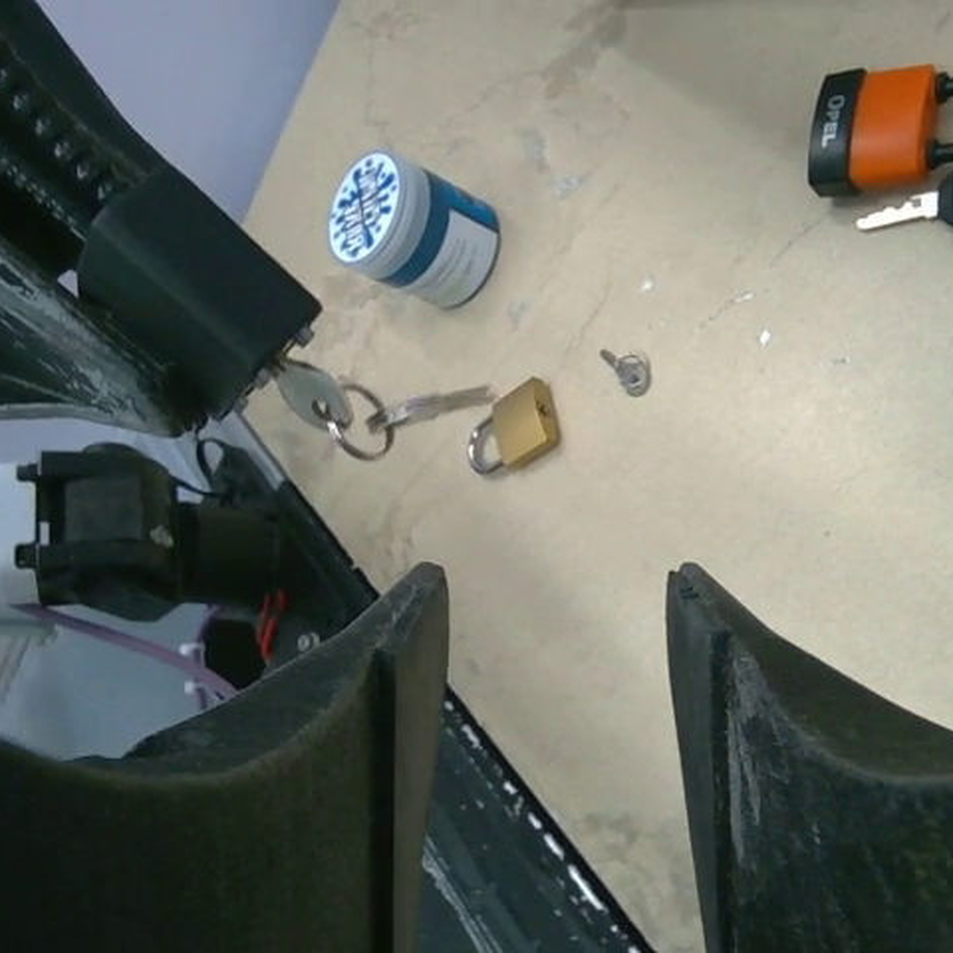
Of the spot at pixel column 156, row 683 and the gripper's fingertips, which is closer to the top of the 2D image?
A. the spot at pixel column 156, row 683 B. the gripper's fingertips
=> B.
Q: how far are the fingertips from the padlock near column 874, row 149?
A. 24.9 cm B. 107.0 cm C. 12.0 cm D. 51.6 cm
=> A.
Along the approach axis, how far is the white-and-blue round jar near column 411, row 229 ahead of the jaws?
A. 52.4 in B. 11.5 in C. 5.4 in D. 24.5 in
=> B.
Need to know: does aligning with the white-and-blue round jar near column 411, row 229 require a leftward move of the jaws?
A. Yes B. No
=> A.
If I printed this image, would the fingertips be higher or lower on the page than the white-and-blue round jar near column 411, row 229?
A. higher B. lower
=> B.
